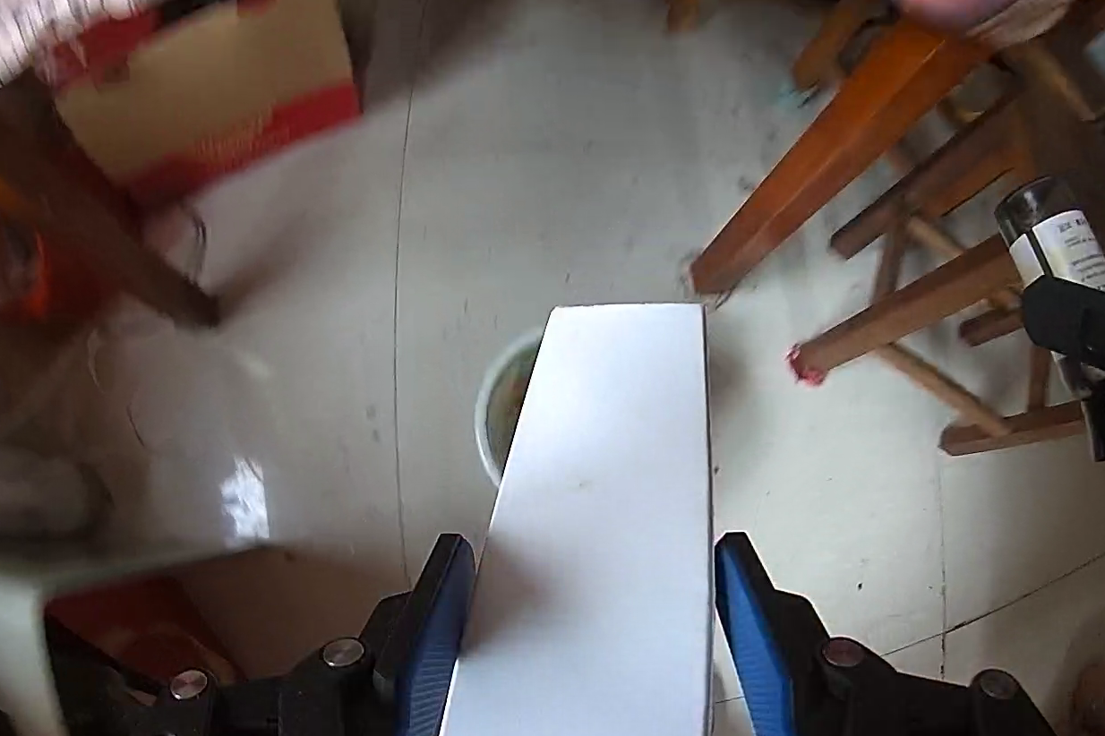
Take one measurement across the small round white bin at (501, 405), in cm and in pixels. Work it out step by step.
Real size ≈ 11.3 cm
Opposite edges: (482, 461), (518, 337)
Size in pixels = √((518 − 482)² + (461 − 337)²) = 129 px
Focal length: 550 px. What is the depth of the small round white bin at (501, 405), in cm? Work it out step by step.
Distance from the camera = focal length × real size / size in pixels = 550 × 11.3 / 129 = 48.2 cm
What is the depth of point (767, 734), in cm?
7.2
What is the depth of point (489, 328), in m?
0.661
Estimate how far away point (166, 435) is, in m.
0.564
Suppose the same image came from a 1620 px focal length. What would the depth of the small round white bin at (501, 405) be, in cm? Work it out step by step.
Distance from the camera = focal length × real size / size in pixels = 1620 × 11.3 / 129 = 141.9 cm
